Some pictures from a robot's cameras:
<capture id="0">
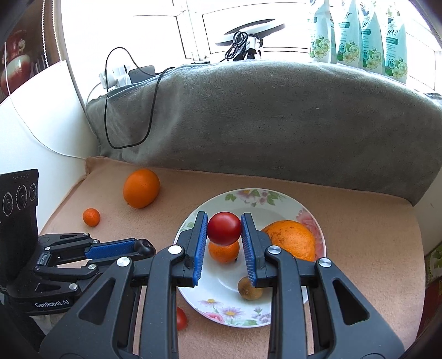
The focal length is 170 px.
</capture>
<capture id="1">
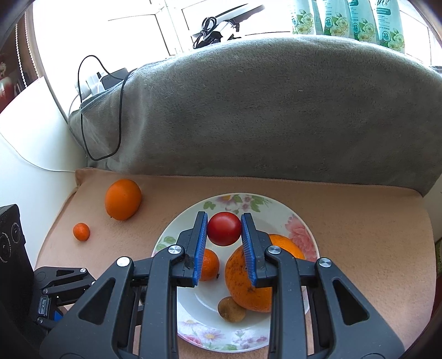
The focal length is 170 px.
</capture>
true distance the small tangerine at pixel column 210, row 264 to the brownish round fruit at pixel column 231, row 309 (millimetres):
50
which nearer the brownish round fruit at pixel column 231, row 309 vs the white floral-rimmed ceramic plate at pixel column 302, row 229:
brownish round fruit
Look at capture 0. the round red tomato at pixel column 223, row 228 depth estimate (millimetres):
110
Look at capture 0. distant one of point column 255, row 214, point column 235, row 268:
point column 255, row 214
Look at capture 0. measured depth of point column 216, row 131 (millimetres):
230
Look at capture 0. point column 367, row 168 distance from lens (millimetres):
177
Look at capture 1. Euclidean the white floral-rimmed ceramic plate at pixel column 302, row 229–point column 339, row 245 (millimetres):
56
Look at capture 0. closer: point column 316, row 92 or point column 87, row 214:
point column 316, row 92
